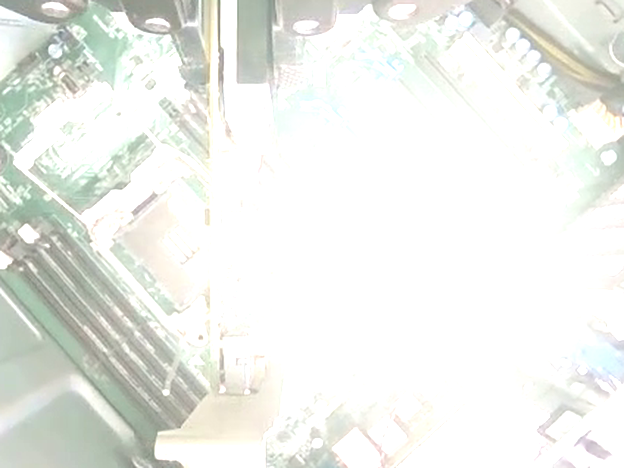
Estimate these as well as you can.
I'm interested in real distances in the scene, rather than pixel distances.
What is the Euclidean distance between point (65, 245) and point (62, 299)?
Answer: The distance separating point (65, 245) and point (62, 299) is roughly 1.2 in.
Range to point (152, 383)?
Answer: Point (152, 383) appears at a camera distance of 12.8 in.
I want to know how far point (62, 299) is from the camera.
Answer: Along the camera's viewing axis, point (62, 299) is 12.8 in out.
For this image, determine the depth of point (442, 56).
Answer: By my estimate, point (442, 56) is 13.6 in from the camera.
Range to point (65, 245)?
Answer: Point (65, 245) sits 12.7 in from the camera.
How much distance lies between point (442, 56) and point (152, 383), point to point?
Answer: A straight line from point (442, 56) to point (152, 383) would be 10.0 in long.
